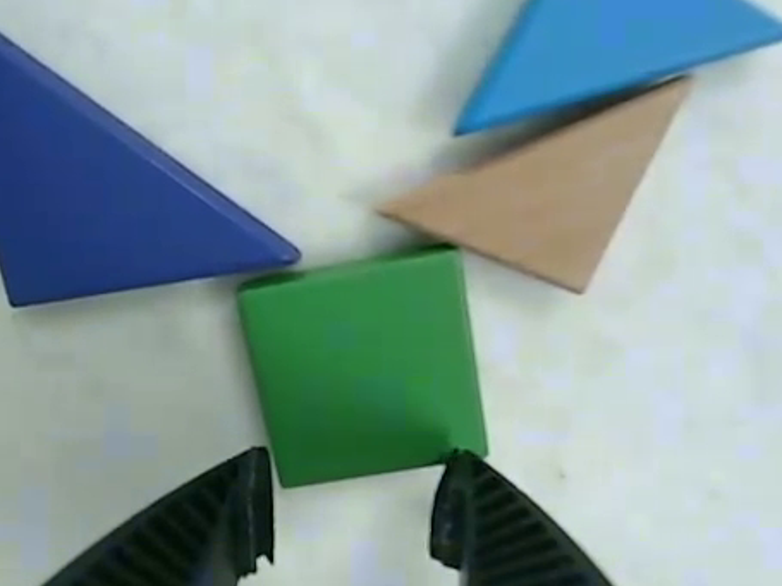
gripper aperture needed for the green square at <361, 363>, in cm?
3.5
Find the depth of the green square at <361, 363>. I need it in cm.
12.3
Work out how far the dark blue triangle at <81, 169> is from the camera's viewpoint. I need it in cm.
11.6
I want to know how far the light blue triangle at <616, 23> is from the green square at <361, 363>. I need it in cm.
5.9
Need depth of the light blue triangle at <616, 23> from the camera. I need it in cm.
10.4
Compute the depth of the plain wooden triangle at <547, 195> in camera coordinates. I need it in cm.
11.3
